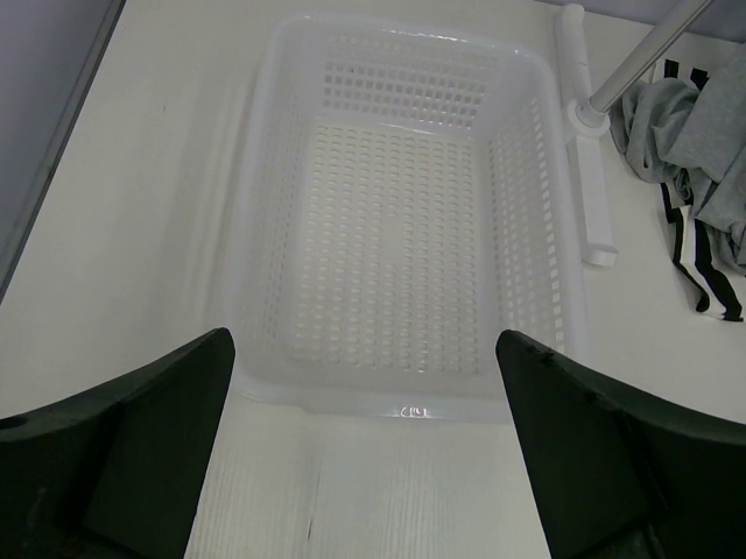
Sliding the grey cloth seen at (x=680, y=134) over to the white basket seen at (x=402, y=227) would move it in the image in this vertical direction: down.
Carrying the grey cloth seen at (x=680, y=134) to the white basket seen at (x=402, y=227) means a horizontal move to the left in the frame.
